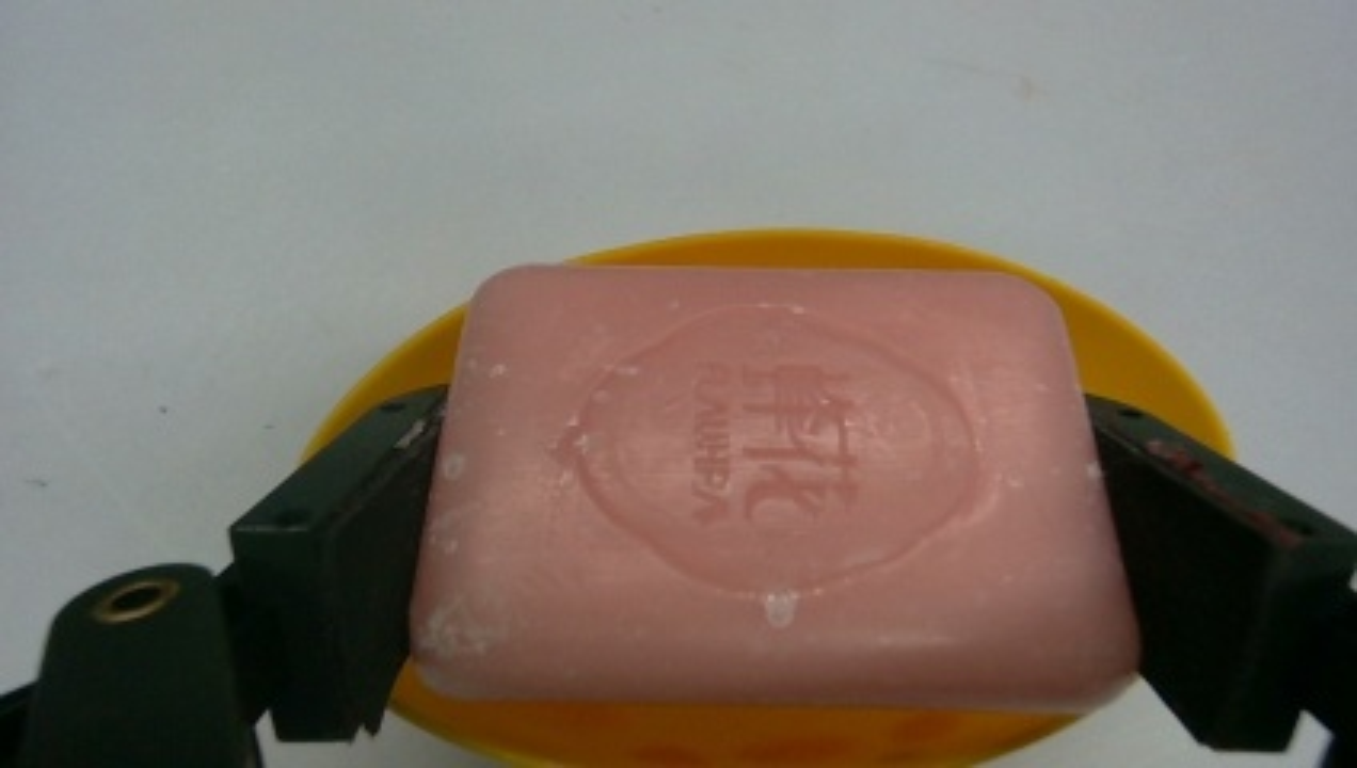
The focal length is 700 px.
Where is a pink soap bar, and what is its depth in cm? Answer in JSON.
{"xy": [769, 504], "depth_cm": 7.4}
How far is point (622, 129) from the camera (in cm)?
18.9
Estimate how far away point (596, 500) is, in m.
0.074
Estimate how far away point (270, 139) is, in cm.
18.4
